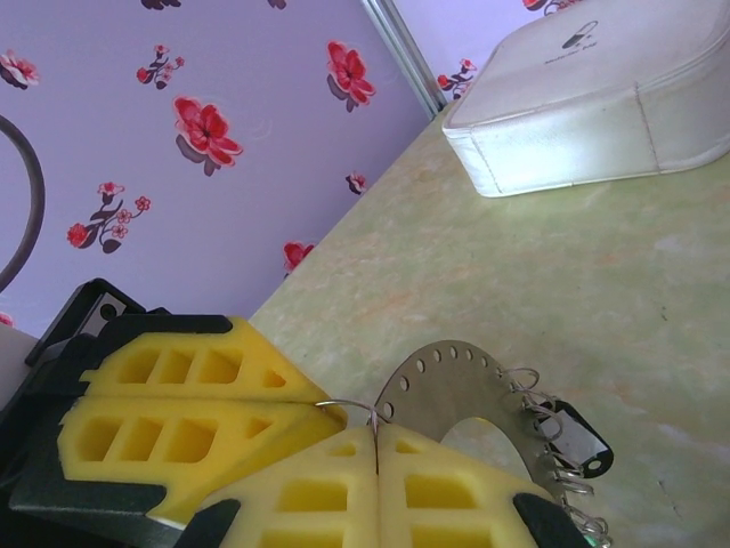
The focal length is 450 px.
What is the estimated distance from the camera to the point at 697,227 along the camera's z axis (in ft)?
1.061

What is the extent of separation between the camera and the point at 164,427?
0.329ft

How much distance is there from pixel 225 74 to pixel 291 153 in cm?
15.4

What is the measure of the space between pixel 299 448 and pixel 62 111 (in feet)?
2.180

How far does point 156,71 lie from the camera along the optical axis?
62.7 cm

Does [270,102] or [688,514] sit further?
[270,102]

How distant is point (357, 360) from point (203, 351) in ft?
1.110

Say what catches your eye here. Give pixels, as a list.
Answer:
- keyring [451,383]

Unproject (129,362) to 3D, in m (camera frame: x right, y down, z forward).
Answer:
(-0.063, 0.023, 0.116)

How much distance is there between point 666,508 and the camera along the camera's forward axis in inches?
8.71

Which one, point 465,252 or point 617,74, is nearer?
point 617,74

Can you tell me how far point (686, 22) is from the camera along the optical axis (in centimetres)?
34.8

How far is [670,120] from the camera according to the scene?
34.3 centimetres

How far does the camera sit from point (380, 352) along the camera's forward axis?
432 millimetres

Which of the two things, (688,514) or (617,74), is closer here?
(688,514)

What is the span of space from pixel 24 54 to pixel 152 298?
34.7 cm

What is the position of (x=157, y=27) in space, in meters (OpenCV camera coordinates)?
(-0.296, -0.348, 0.620)

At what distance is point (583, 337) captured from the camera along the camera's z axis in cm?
31.6
